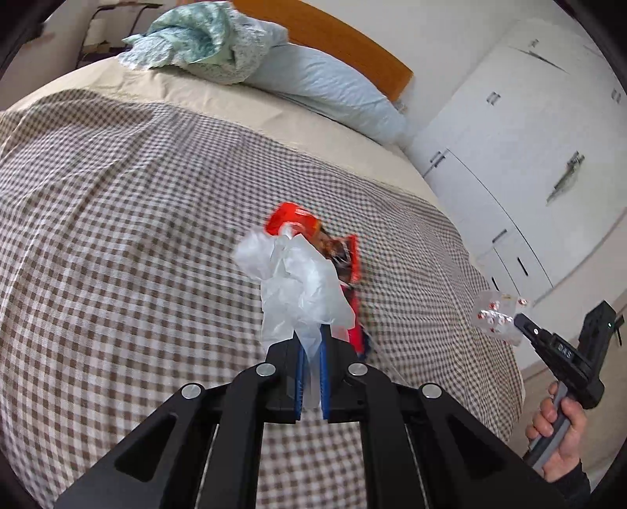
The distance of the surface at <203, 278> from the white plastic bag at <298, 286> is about 13.3 centimeters.
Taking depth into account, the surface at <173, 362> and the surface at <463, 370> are 46.7 centimeters apart.
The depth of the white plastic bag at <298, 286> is 12.8 centimeters.
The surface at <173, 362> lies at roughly 15.3 centimeters from the camera.
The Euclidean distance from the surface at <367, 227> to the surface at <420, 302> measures 18.4 centimeters.
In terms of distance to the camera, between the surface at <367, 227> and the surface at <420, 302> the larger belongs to the surface at <367, 227>.
